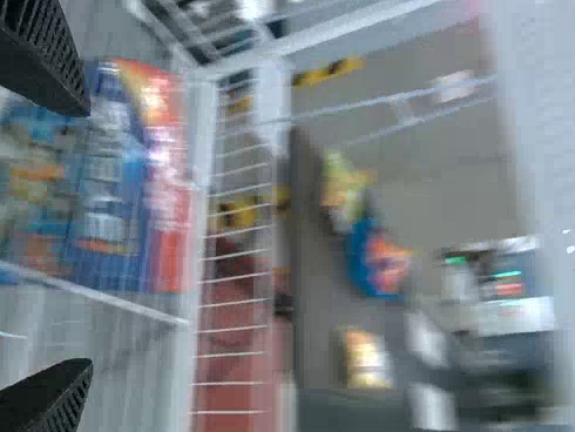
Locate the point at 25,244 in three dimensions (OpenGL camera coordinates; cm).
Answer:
(-27.1, -3.0, -46.8)

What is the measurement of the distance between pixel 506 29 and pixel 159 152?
391 mm

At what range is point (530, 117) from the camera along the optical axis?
41.3 centimetres

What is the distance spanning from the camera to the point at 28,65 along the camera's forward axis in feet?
0.398

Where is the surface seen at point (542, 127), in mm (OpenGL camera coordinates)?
(220, 76, -405)

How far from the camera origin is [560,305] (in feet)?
1.136

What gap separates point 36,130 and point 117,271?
183mm

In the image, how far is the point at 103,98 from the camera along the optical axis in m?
0.517

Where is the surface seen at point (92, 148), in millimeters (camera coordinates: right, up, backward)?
(-213, 74, -502)

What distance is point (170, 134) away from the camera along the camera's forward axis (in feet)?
1.901

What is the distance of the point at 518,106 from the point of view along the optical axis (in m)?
0.422

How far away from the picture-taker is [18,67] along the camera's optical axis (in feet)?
0.400

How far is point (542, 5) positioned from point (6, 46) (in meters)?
0.488

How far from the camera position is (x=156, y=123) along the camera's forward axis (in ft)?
1.826

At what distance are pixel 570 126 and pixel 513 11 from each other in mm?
142

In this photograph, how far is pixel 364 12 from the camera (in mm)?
536

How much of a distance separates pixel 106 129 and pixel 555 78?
44.9 cm
